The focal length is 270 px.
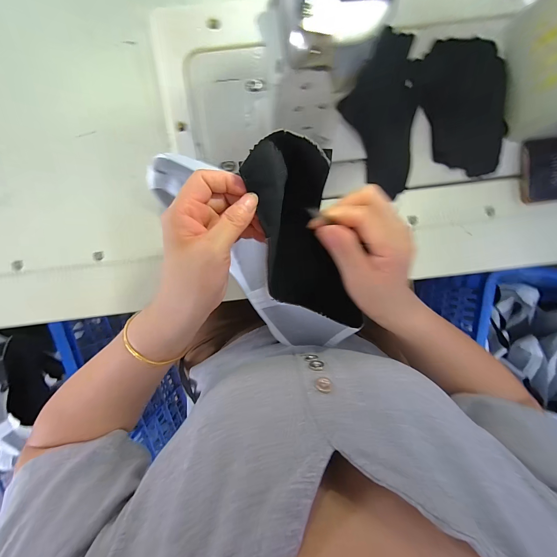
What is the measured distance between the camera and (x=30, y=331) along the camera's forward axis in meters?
0.498

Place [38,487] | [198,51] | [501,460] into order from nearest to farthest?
[501,460]
[38,487]
[198,51]

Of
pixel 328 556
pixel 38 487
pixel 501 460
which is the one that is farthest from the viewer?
pixel 38 487

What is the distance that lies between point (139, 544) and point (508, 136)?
1.660 ft

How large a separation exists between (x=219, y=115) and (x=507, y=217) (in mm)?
388

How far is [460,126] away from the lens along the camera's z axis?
0.319 meters

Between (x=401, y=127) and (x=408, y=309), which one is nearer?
(x=408, y=309)

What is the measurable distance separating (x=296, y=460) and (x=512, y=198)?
15.89 inches

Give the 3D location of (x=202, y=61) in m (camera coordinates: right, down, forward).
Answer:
(-0.089, -0.252, 0.314)

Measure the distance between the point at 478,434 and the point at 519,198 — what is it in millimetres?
307

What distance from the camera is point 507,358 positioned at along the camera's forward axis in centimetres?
72.4

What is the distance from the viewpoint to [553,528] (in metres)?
0.149

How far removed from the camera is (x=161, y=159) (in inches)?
10.91

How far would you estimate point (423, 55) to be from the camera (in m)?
0.311

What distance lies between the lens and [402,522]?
15.1cm

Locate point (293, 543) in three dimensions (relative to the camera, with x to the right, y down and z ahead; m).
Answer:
(0.008, 0.136, 0.139)

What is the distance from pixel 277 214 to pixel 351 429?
0.168 m

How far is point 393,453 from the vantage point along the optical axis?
0.165 meters

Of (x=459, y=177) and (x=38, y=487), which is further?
(x=459, y=177)

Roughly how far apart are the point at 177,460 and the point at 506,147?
47.1 cm

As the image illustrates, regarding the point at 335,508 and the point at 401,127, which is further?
the point at 401,127

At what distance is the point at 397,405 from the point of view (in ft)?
0.631

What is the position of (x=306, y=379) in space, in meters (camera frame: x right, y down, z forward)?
(0.021, 0.076, 0.204)
